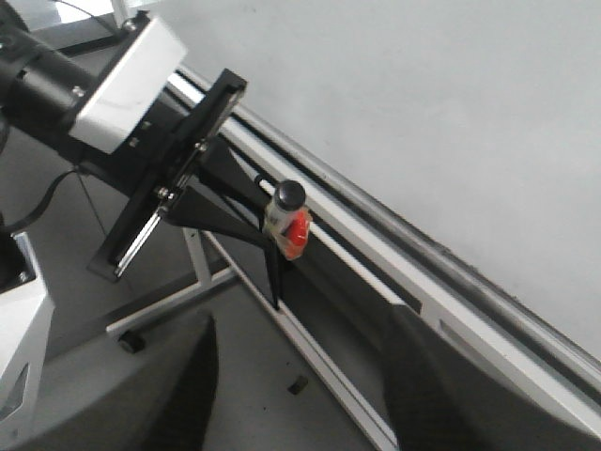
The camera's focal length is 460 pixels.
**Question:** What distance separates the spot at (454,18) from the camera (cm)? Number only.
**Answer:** 25.9

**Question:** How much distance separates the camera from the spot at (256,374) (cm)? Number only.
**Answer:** 126.8

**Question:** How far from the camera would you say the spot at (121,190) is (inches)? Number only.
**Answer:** 10.9

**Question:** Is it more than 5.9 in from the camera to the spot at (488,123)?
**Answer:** Yes

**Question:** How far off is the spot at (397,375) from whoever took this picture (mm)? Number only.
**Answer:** 102

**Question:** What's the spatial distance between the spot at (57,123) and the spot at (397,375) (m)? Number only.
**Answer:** 0.249

